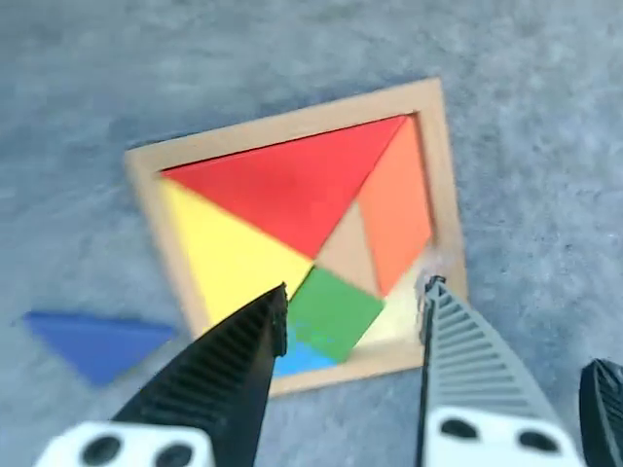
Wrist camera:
Operator: Which is the closer of the two, the spot at (108, 447) or the square wooden tray at (435, 185)?
Robot: Pretty sure it's the spot at (108, 447).
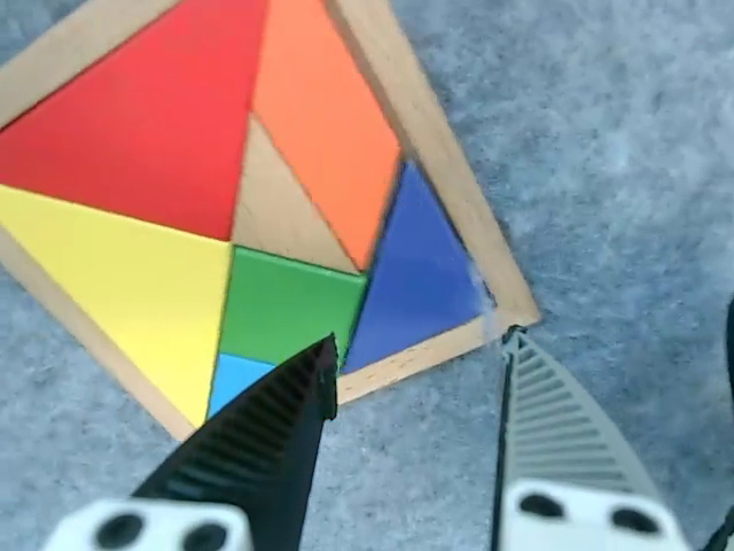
Operator: Which is the closer of the two, the yellow triangle at (126, 287) or the orange parallelogram at (328, 127)?
Robot: Pretty sure it's the orange parallelogram.
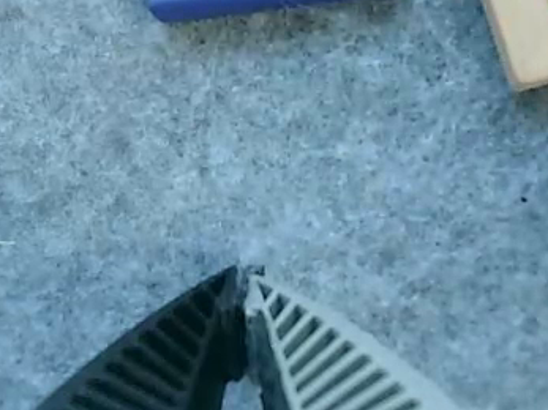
Operator: Which is the closer of the two, the spot at (292, 382) or the spot at (466, 201)?
Robot: Pretty sure it's the spot at (292, 382).
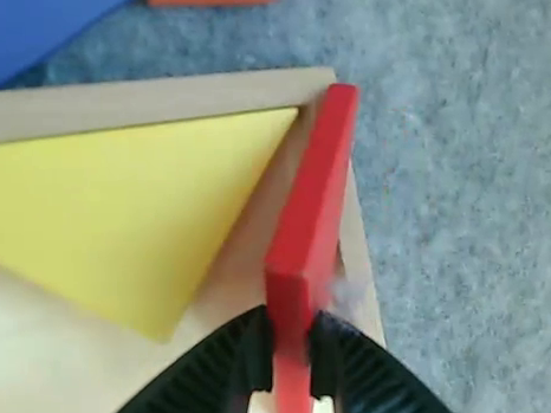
Operator: Which is the closer of the two, the spot at (530, 305) or the tray at (73, 101)?
Robot: Pretty sure it's the tray at (73, 101).
